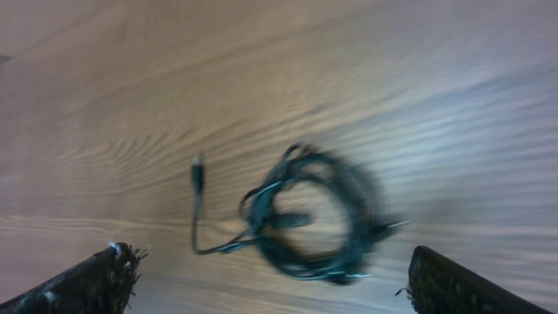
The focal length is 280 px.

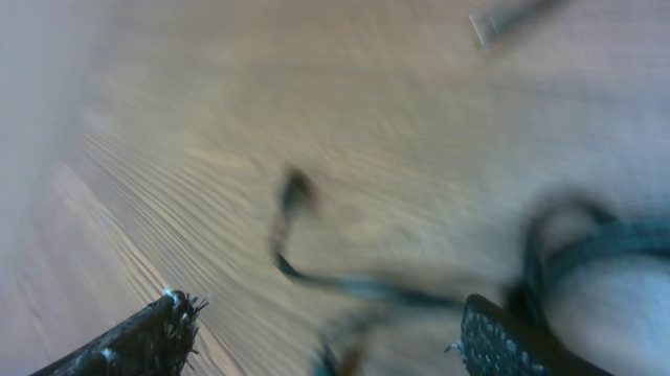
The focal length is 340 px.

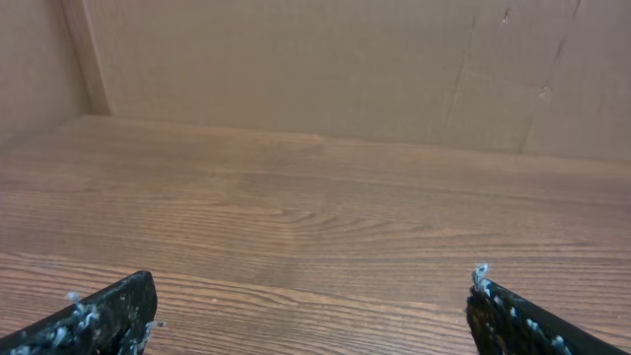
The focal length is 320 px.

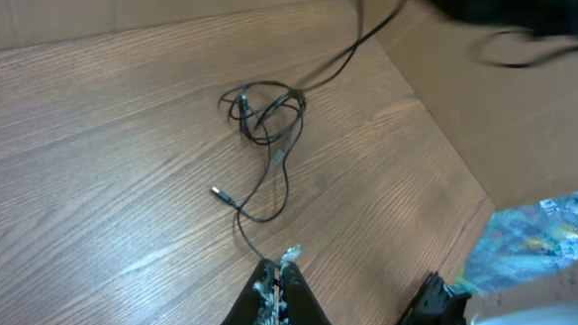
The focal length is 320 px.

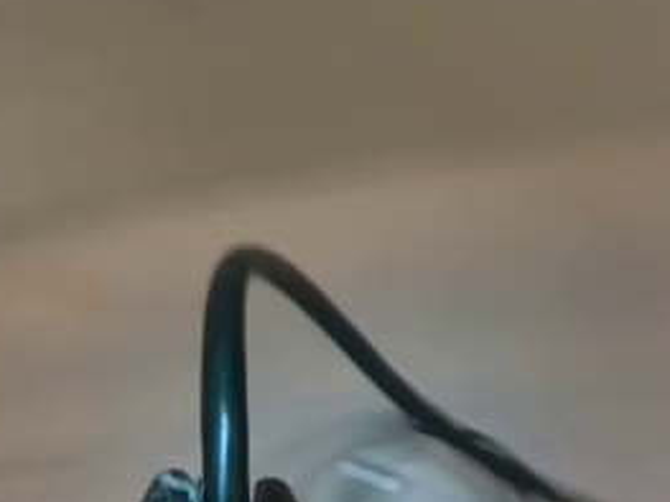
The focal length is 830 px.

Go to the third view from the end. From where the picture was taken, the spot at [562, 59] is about 518 mm away.
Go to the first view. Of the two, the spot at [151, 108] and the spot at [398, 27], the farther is the spot at [151, 108].
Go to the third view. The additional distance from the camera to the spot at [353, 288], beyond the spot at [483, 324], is 220 mm.
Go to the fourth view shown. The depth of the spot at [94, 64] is 530 mm.
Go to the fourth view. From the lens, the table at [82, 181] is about 454 mm away.
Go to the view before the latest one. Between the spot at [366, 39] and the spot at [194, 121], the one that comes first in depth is the spot at [194, 121].
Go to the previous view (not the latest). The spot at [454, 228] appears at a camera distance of 839 mm.
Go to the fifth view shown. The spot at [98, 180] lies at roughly 539 mm from the camera.
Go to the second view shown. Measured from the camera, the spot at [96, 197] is 390 mm away.
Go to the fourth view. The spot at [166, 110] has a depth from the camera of 563 mm.
